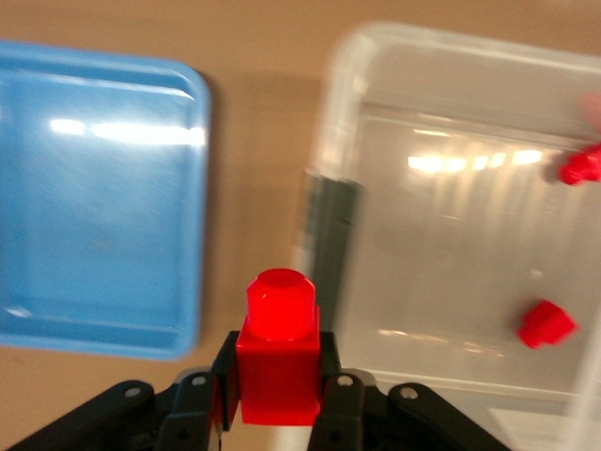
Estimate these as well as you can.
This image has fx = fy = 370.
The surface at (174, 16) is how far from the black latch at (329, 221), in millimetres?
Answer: 292 mm
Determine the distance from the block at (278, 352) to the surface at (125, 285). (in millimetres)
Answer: 363 mm
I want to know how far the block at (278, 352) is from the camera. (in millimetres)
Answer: 133 mm
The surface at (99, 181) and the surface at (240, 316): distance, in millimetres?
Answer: 225 mm
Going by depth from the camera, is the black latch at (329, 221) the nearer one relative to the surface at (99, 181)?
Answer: yes
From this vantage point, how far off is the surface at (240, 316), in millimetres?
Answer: 443 mm
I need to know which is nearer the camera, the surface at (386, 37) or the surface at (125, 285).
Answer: the surface at (386, 37)
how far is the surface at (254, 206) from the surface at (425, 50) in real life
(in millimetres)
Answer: 241 mm
